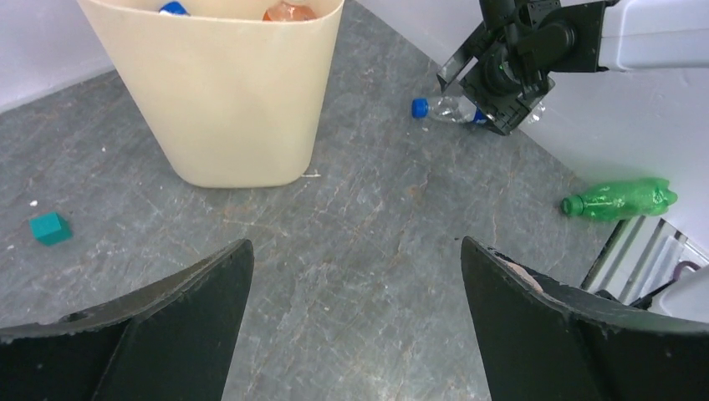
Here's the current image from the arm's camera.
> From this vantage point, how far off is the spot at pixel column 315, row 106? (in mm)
about 373 millimeters
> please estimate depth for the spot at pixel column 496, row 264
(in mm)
about 111 millimeters
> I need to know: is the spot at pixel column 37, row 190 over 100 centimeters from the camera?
no
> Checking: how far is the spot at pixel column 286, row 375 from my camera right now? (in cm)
about 38.7 centimeters
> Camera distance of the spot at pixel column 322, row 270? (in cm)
about 45.1 centimeters
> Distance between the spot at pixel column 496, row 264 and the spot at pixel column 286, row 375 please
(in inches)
about 13.6 inches
